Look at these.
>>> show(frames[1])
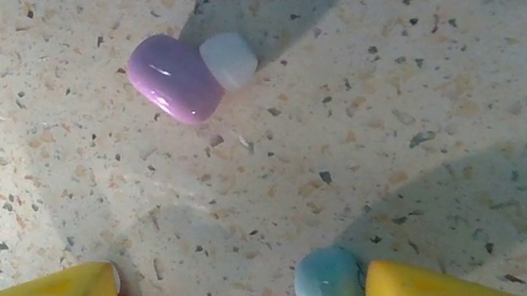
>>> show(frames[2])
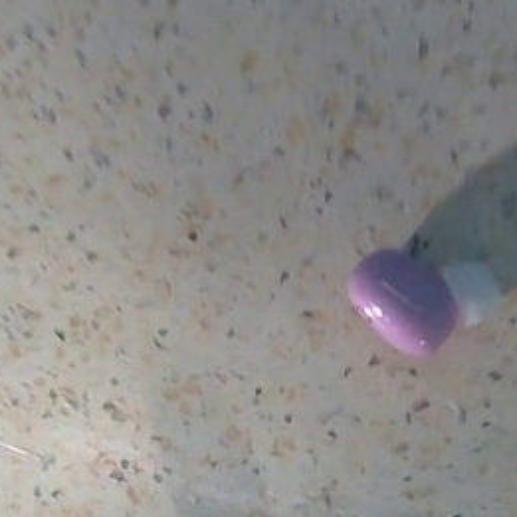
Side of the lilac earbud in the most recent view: right.
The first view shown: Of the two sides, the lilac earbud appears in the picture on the left.
